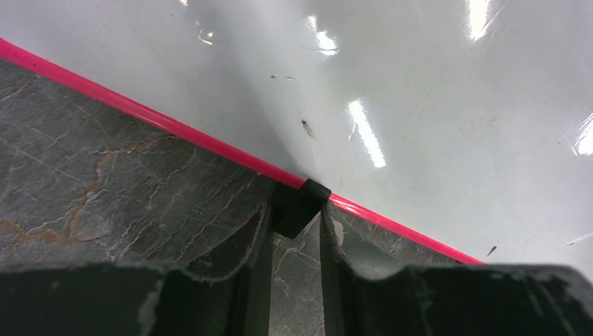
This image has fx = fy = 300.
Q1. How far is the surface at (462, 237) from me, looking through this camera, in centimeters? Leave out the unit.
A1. 17.8

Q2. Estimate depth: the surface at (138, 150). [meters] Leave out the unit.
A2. 0.135

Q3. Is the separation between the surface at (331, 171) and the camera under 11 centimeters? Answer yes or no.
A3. No

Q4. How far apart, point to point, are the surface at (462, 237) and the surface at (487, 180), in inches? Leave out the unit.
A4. 1.4

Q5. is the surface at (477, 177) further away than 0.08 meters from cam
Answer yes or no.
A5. Yes

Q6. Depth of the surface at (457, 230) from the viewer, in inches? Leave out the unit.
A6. 6.9

